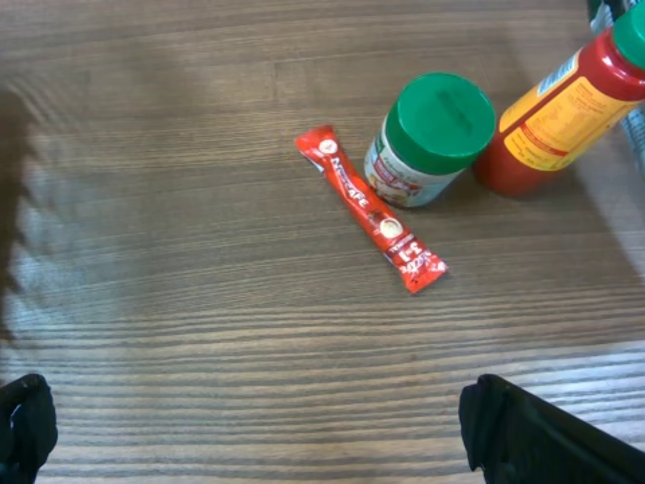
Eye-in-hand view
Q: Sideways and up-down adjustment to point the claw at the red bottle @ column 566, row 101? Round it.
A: right by 19 cm, up by 3 cm
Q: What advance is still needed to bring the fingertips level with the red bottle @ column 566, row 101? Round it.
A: about 21 cm
